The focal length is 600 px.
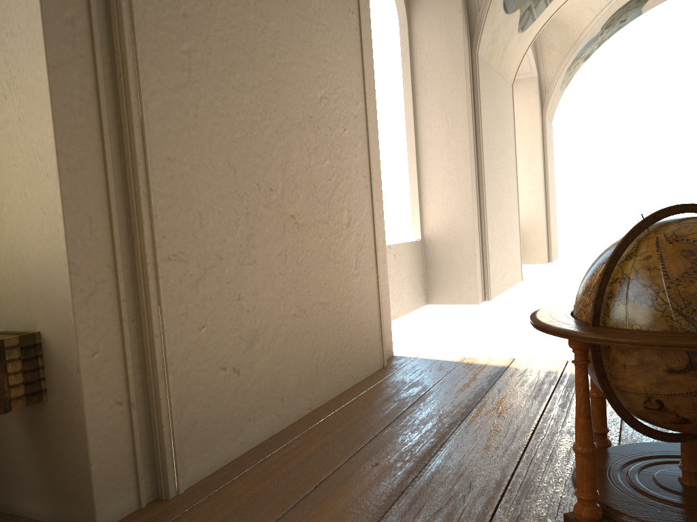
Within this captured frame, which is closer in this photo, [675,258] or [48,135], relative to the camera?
[675,258]

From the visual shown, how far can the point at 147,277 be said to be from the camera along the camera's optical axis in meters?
3.29

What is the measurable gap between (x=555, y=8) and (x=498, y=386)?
34.4 ft

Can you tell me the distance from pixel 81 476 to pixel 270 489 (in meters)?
1.00

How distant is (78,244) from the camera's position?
9.82ft

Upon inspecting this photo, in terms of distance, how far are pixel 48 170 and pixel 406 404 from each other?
3103mm

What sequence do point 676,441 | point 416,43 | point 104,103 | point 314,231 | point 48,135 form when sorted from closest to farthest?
1. point 676,441
2. point 48,135
3. point 104,103
4. point 314,231
5. point 416,43

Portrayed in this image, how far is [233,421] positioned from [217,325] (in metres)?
0.64

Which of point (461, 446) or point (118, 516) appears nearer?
point (118, 516)

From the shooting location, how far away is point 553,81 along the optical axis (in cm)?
1674

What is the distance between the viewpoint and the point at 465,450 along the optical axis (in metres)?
3.77

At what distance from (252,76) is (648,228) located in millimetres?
2855

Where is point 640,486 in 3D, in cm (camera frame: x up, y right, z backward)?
(-92, 126, -261)

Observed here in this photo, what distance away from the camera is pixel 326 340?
16.7 ft

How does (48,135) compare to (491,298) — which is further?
(491,298)

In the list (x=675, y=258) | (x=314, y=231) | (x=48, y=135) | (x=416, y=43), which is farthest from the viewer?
(x=416, y=43)

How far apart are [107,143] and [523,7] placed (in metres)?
10.2

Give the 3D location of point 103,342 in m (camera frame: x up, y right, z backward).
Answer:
(-0.36, -1.26, -3.11)

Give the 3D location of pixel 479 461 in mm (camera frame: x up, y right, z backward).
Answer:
(-1123, 778, -3584)

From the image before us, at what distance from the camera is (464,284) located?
10148 mm

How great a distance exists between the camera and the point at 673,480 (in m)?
2.63

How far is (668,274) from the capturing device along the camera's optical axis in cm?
225

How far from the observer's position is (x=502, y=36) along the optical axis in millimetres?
11078
